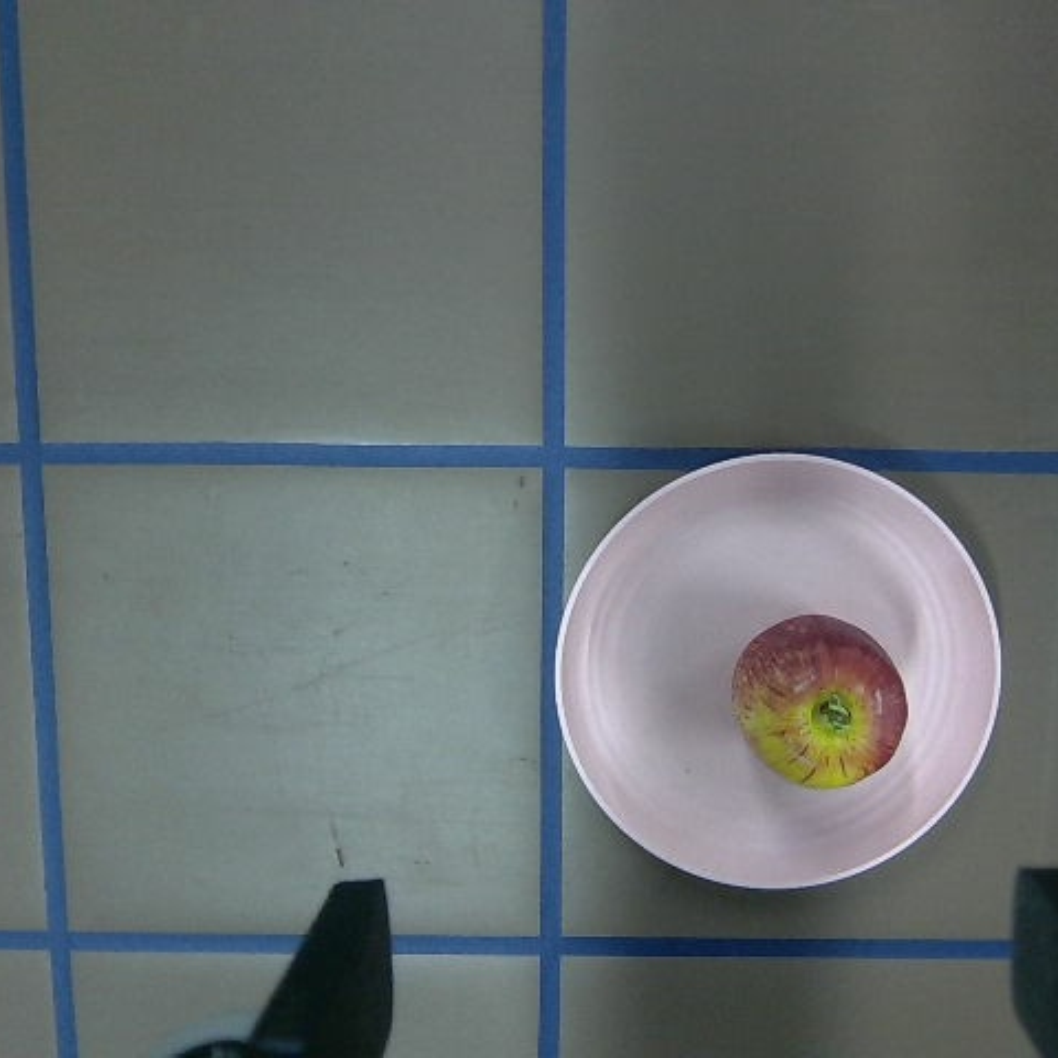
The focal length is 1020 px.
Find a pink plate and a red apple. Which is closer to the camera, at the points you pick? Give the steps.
Pink plate: pixel (752, 541), depth ≈ 47.0 cm
Red apple: pixel (816, 688), depth ≈ 41.1 cm
Comparison: 41.1 < 47.0
Closer to the camera: red apple
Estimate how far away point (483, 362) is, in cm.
46.4
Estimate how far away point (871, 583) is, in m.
0.472
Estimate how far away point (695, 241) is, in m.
0.458
